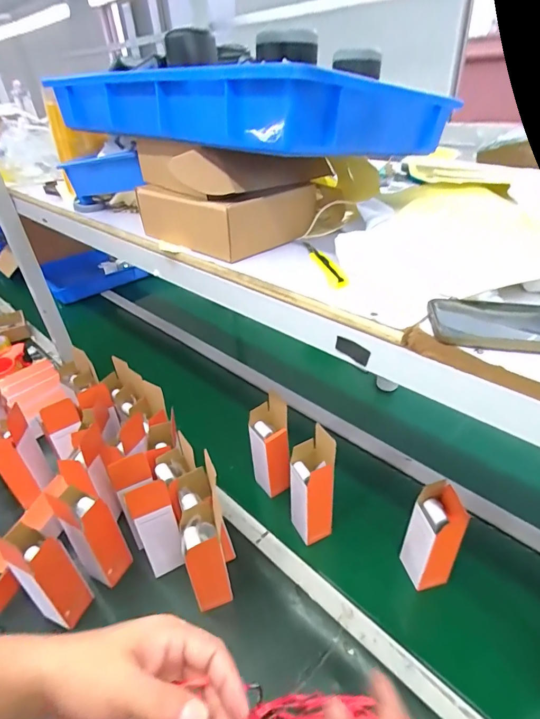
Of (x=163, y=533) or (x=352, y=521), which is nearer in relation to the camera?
(x=163, y=533)

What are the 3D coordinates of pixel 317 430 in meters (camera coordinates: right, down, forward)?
(0.086, 0.130, 0.730)

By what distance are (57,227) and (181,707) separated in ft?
2.984

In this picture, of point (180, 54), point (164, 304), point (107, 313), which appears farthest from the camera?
point (164, 304)

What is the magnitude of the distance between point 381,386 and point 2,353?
3.930ft

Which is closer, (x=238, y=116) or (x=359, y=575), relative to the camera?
(x=238, y=116)

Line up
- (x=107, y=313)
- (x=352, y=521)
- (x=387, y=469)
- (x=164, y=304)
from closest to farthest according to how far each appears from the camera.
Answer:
1. (x=352, y=521)
2. (x=387, y=469)
3. (x=107, y=313)
4. (x=164, y=304)

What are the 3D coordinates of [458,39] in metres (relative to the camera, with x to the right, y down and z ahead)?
(0.915, -1.554, 1.942)

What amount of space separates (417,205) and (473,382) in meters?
0.246

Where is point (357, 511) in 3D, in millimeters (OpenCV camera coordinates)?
(174, 300, 790)

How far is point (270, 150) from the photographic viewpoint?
1.316 ft

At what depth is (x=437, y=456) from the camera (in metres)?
1.038

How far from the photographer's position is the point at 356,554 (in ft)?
2.478

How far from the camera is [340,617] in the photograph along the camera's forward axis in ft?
2.185

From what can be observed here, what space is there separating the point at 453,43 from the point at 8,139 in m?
2.052

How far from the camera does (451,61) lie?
2.042 metres

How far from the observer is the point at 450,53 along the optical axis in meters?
1.984

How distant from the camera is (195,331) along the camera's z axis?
186.4 centimetres

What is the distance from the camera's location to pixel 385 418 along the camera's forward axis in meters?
1.131

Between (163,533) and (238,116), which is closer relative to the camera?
(238,116)

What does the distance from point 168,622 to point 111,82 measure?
1.997 feet

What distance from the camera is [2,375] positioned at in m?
1.214

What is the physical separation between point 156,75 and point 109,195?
0.352m
